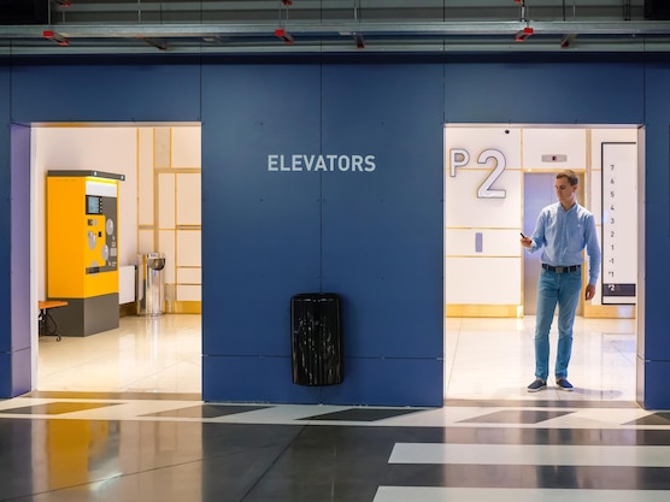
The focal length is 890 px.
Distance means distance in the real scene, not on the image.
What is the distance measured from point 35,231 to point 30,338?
2.93 ft

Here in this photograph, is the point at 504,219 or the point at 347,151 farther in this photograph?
the point at 504,219

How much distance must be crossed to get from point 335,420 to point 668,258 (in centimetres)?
276

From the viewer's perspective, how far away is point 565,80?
6.67 m

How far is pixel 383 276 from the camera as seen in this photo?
22.3 ft

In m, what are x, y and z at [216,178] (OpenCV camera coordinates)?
(-0.92, -0.56, 6.88)

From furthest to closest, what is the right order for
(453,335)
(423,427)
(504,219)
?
(504,219)
(453,335)
(423,427)

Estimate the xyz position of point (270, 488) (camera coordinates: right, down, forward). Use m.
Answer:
(-0.34, 1.23, 4.63)

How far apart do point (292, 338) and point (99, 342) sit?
4559mm

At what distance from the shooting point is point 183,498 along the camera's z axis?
4427 millimetres

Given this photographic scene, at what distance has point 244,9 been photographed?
6.84 m

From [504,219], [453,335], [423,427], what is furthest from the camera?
[504,219]

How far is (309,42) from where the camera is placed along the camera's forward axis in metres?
6.78

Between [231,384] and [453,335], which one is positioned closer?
[231,384]

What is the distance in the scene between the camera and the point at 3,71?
7.06 meters

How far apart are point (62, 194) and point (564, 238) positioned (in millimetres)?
6369

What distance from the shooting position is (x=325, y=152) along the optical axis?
6.81 metres

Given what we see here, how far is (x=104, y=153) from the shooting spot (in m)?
12.6

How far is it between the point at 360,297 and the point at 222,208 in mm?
1273

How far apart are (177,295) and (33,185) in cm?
657

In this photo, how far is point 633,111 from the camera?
261 inches

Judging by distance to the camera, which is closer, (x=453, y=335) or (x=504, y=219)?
(x=453, y=335)

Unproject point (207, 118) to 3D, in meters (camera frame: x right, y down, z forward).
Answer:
(-0.98, -1.02, 6.88)
